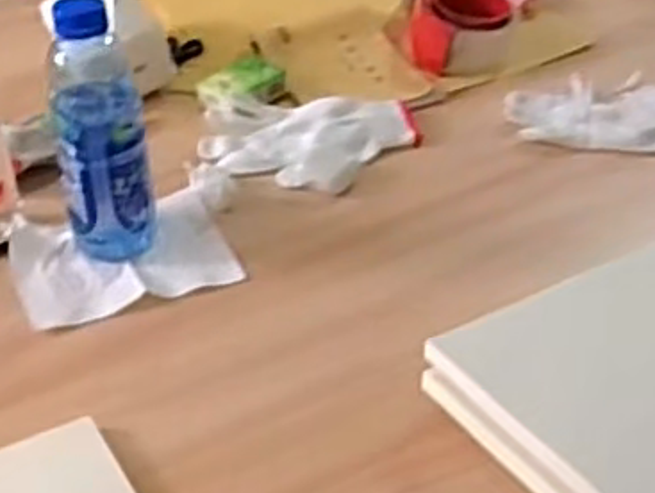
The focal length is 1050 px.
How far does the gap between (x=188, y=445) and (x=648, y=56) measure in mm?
684

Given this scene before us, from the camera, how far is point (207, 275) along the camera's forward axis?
80.9 centimetres

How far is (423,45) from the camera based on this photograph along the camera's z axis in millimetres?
1094

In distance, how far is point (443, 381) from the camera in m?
0.676

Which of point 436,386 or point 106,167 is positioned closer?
point 436,386

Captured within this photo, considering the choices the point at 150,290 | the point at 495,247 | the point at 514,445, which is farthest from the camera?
the point at 495,247

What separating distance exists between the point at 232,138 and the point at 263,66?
97 millimetres

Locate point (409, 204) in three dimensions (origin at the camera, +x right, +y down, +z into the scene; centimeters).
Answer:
(6.7, -3.4, 88.1)

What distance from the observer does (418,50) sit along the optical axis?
1095 mm

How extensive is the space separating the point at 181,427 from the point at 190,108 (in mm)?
469

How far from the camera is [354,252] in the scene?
837 millimetres

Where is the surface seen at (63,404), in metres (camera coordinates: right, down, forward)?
(-0.181, 0.108, 0.700)

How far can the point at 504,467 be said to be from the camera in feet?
2.115

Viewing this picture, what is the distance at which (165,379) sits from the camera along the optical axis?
0.714 meters

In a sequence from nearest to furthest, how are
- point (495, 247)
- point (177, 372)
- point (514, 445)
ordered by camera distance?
point (514, 445) < point (177, 372) < point (495, 247)

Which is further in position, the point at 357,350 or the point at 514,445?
the point at 357,350

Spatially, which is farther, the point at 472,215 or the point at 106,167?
the point at 472,215

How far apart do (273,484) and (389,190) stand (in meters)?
0.339

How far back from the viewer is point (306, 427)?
0.680 meters

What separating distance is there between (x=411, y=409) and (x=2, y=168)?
38.5cm

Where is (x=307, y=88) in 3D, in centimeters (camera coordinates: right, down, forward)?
(-2.1, -15.4, 104.7)

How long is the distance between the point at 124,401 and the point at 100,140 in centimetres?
20.1

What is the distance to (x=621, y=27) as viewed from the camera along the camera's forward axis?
116.5 cm
